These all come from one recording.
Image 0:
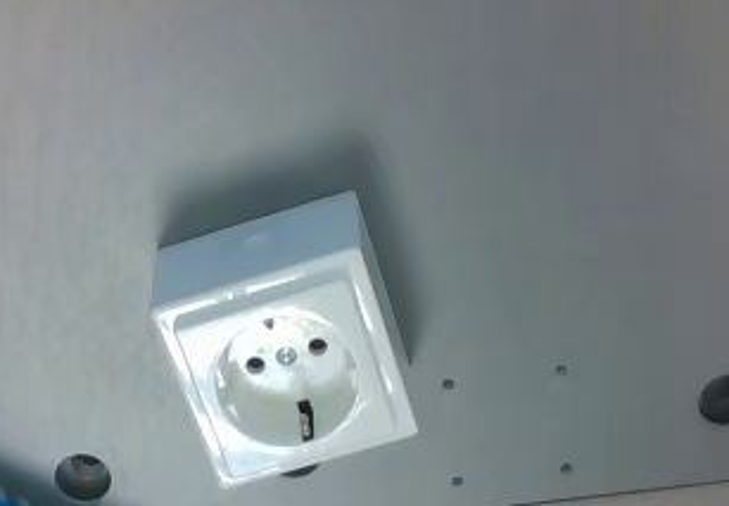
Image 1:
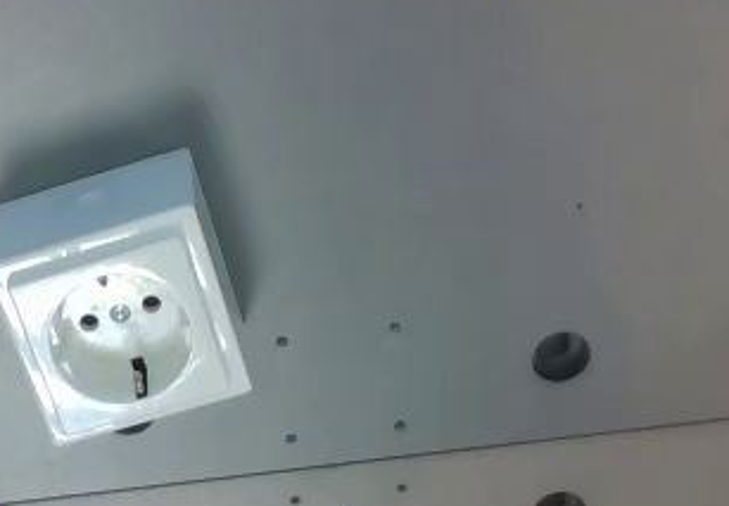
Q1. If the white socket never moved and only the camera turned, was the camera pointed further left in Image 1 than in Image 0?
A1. no

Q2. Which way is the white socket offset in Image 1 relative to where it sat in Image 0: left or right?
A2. left

